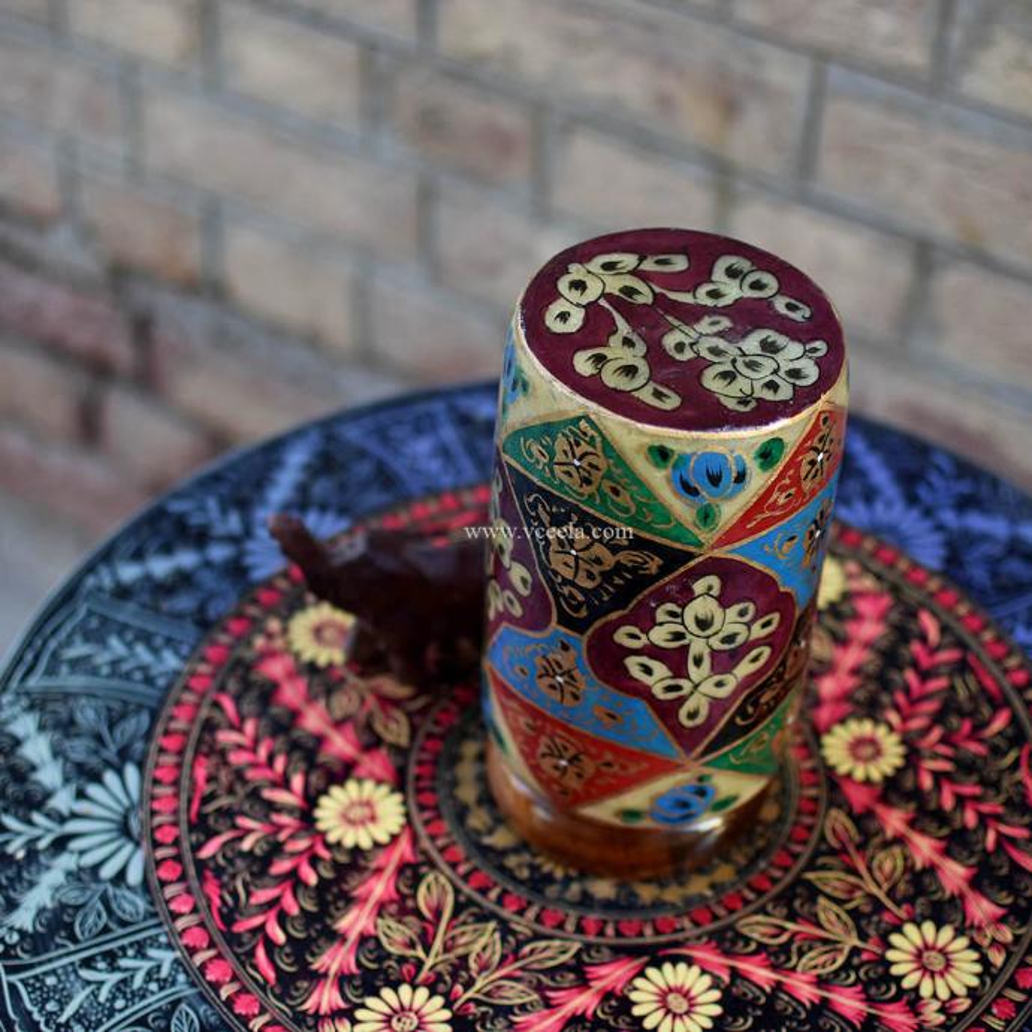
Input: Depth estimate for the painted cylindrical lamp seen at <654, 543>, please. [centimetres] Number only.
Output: 83.0
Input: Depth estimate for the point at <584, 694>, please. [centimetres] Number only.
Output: 88.6
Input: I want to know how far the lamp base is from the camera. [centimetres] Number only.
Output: 93.8
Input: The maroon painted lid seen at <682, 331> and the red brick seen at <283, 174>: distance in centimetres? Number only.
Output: 84.0
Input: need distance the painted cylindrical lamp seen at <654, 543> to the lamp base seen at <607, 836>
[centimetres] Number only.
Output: 15.5
